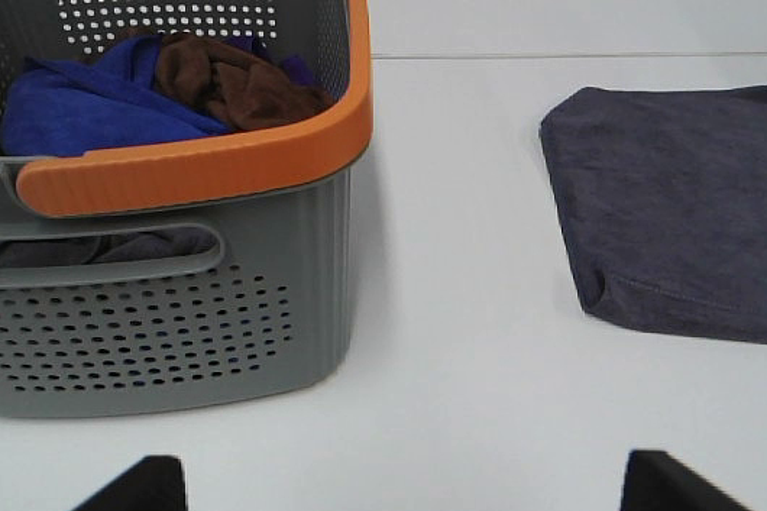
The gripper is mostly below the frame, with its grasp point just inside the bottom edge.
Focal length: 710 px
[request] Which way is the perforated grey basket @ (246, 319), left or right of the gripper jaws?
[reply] left
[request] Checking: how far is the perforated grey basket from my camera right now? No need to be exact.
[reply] 0.37 metres
